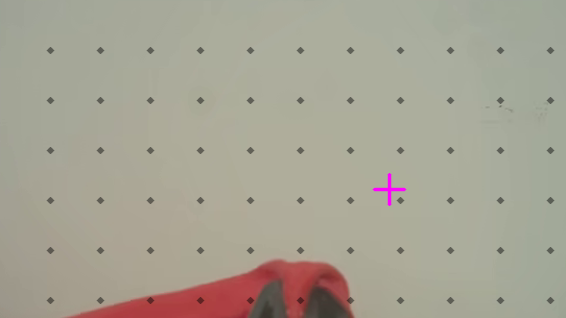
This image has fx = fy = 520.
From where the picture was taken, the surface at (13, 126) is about 0.284 m away.
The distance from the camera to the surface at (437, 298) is 0.237 m.
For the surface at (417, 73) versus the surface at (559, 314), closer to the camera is the surface at (559, 314).
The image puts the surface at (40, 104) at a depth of 0.281 m.
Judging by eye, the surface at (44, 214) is 0.280 m from the camera.
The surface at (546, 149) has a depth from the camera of 0.268 m.
